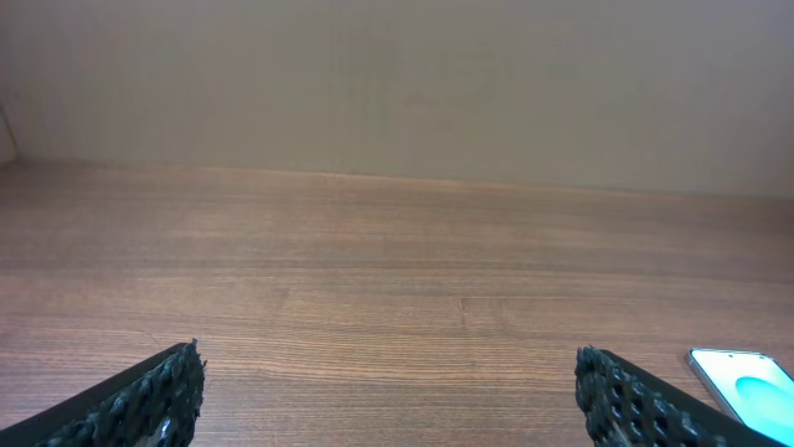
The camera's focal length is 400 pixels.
depth to the phone (centimetres): 31.1
the phone side relative to gripper (left/right): right
